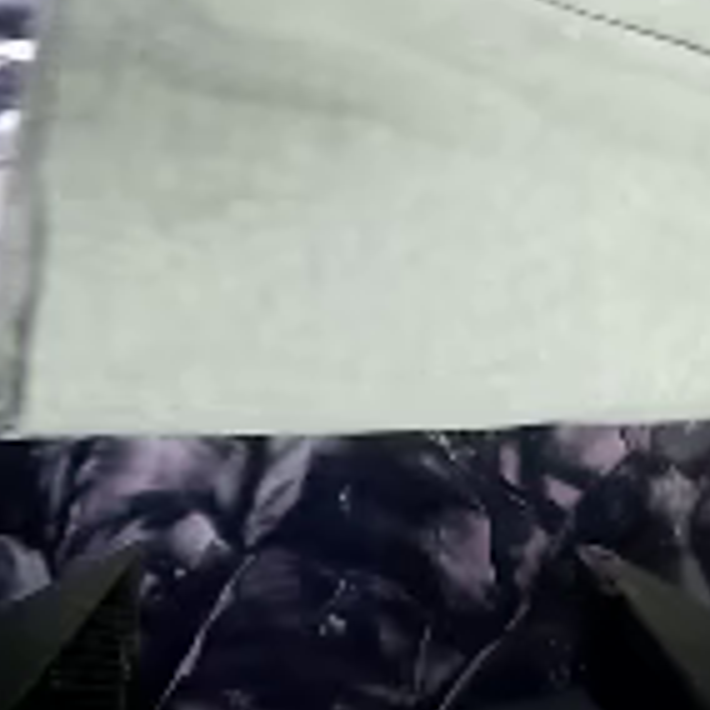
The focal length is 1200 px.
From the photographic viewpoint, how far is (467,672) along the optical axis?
521 millimetres

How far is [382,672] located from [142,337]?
0.19 metres

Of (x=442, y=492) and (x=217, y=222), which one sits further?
(x=442, y=492)

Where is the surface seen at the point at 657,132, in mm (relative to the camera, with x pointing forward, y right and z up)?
(477, 119, 88)

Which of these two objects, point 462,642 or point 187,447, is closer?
point 187,447

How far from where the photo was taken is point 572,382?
1.633 feet

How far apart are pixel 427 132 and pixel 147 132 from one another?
0.339ft

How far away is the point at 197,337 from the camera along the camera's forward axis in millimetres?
410

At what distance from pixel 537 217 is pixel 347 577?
159 mm

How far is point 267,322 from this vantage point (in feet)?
1.38

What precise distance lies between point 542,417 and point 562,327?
3.9 centimetres

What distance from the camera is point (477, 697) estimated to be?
528mm

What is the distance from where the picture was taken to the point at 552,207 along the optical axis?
1.522 feet

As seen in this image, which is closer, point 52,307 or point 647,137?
point 52,307

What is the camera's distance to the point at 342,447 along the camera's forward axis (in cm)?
45.5

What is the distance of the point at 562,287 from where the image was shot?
0.48 meters

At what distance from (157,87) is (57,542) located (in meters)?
0.16

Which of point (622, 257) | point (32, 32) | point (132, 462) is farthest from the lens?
point (622, 257)

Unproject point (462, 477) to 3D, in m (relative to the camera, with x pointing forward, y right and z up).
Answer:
(0.487, 0.044, -0.050)

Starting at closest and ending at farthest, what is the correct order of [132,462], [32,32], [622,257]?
[32,32] < [132,462] < [622,257]

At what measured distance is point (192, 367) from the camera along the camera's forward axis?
0.41m

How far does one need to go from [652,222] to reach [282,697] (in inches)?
9.54

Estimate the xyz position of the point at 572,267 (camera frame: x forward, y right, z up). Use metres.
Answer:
(0.478, 0.086, 0.035)
